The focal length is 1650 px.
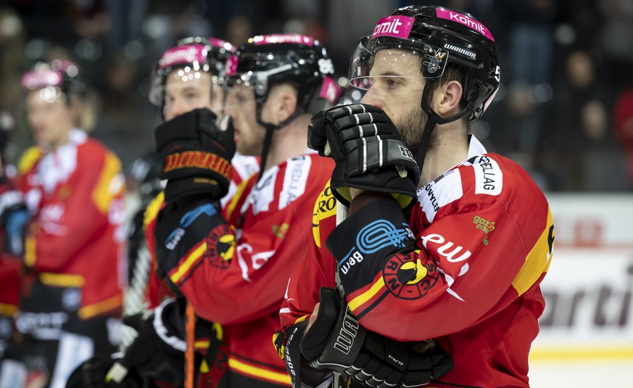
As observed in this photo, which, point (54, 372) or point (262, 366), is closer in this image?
point (262, 366)

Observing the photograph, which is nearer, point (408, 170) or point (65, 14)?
point (408, 170)

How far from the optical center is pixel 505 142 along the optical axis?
11.6 meters

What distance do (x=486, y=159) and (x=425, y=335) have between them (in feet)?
1.44

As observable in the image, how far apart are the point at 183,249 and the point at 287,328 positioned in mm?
824

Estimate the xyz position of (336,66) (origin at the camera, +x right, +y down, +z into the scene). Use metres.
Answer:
(0.15, -0.92, 11.94)

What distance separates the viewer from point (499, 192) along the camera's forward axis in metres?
2.85

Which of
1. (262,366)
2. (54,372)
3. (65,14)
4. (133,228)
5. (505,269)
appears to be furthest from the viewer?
(65,14)

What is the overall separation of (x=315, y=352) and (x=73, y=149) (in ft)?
18.8

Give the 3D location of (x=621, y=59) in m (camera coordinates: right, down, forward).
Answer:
(2.28, -1.00, 12.34)

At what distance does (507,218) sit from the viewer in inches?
110

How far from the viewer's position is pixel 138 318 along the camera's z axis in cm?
471

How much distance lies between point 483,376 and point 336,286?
322 mm

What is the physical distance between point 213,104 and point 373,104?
142 cm

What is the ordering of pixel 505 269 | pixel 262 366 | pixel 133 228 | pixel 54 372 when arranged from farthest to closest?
pixel 54 372 → pixel 133 228 → pixel 262 366 → pixel 505 269

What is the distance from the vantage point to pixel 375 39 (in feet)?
10.8

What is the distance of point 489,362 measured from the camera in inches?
115

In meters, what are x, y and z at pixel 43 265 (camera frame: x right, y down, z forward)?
(-1.37, 0.36, 8.27)

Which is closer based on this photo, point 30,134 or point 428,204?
point 428,204

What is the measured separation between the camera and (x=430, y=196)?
3.04 meters

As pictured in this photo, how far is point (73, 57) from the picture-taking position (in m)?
12.3

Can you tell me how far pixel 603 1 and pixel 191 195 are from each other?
928cm

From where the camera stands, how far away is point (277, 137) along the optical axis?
14.4ft
